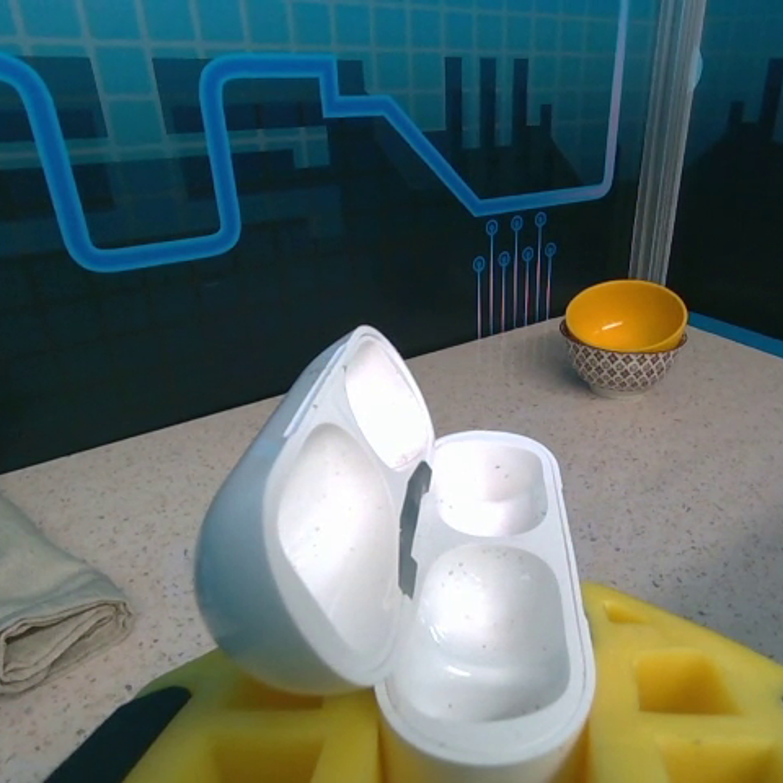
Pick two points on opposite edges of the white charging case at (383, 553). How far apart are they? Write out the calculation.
True span ≈ 3.9 cm
Edges: (245, 455), (591, 701)
Span in pixels = √((591 - 245)² + (701 - 455)²) = 425 px
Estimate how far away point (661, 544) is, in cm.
42.3
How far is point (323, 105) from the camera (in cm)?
55.0
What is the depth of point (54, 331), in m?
0.483
